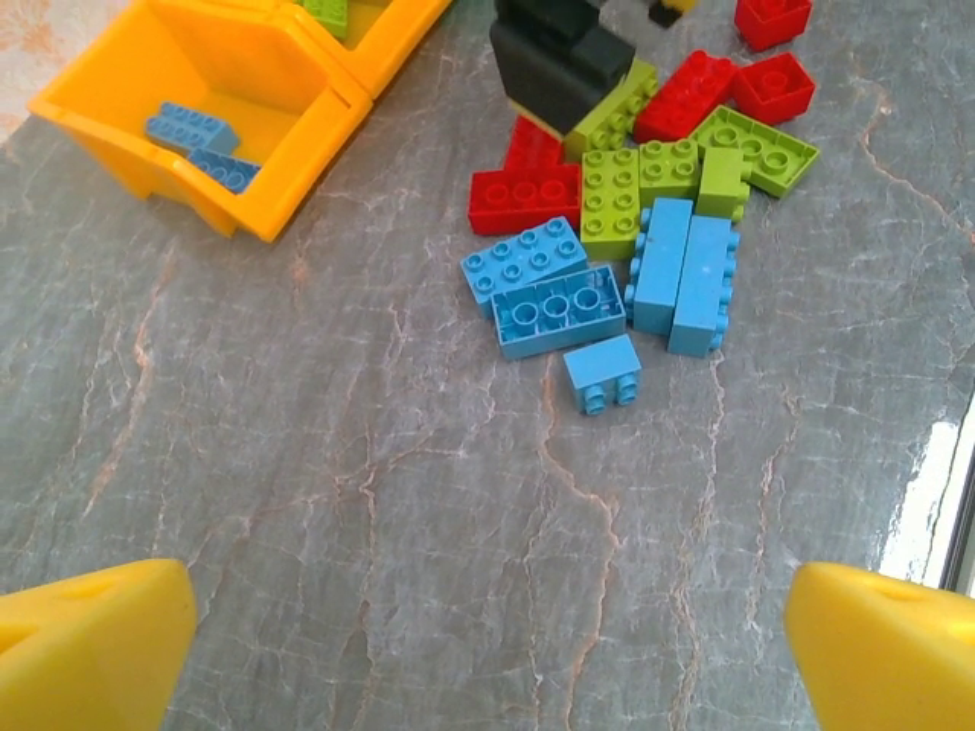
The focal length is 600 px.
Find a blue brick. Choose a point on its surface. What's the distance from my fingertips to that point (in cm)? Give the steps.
Where the fingertips would meet: at (487, 588), depth ≈ 9.4 cm
Blue brick: at (570, 311), depth ≈ 31.6 cm
Ahead = object depth − fingertip depth = 31.6 − 9.4 = 22.2 cm
Right of the fingertips ≈ 4.6 cm
Down from the fingertips ≈ -6.4 cm
Total distance = √(ahead² + right² + down²) = √(22.2² + 4.6² + (-6.4)²) = 23.6 cm
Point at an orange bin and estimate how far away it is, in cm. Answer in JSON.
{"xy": [255, 64], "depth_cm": 40.9}
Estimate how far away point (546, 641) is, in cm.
26.3
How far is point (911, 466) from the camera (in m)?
0.263
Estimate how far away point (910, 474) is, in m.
0.262
